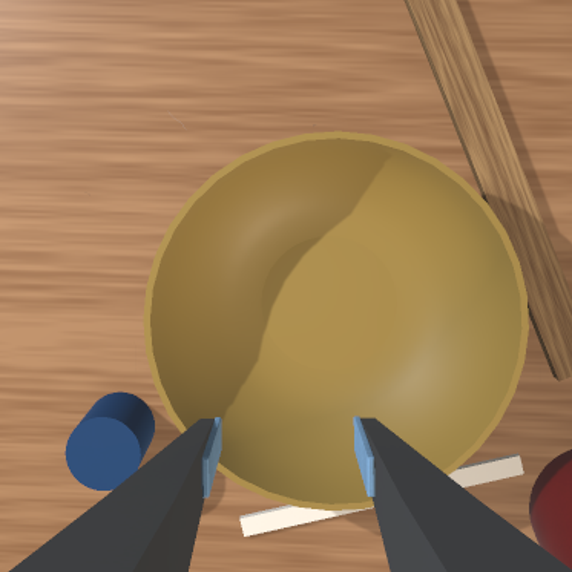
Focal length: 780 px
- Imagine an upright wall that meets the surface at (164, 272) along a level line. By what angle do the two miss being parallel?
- ~19 degrees.
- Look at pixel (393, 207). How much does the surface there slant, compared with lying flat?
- ~39 degrees.
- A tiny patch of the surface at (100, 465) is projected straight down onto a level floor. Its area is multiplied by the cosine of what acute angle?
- ~0 degrees.
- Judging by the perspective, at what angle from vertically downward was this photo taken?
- ~10 degrees.
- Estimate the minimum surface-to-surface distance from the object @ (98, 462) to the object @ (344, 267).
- ~1.0 inches.
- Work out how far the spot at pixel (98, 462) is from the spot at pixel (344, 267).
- ~5.8 inches.
